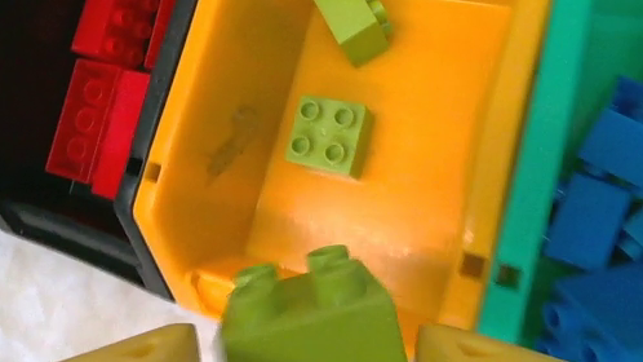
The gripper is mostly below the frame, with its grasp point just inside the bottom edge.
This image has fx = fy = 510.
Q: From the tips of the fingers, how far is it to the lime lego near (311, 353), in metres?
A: About 0.006m.
